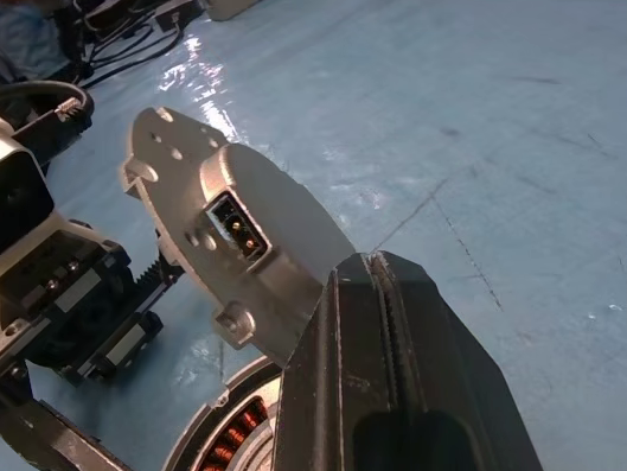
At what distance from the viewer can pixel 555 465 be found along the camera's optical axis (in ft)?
0.446

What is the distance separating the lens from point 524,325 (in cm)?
16.8

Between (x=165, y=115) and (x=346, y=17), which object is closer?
(x=165, y=115)

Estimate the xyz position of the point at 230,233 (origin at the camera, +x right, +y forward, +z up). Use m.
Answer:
(-0.020, 0.111, 0.001)

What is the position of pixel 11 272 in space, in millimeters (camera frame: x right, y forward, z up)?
(-121, 187, -15)

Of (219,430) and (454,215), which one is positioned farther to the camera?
(454,215)

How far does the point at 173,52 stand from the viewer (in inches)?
26.90

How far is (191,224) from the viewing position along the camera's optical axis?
106 mm

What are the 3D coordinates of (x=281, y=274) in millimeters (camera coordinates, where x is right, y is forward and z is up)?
(-7, 108, -9)

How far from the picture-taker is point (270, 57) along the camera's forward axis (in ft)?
1.614

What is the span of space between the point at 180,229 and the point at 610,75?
0.866 feet

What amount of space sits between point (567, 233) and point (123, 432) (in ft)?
0.684

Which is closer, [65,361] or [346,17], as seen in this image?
[65,361]

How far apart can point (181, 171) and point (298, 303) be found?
4.5cm

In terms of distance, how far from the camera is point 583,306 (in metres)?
0.165

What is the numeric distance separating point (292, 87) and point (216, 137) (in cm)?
28.4

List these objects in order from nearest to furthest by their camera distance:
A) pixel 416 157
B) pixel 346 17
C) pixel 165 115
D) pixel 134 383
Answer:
pixel 165 115 → pixel 134 383 → pixel 416 157 → pixel 346 17

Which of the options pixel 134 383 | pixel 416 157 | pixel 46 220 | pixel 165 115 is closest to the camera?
pixel 165 115

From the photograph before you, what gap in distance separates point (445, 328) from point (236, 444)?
0.353 feet

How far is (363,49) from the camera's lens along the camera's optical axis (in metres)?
0.416

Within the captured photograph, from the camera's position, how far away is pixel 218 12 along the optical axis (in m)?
0.694

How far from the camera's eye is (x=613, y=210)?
0.624 ft
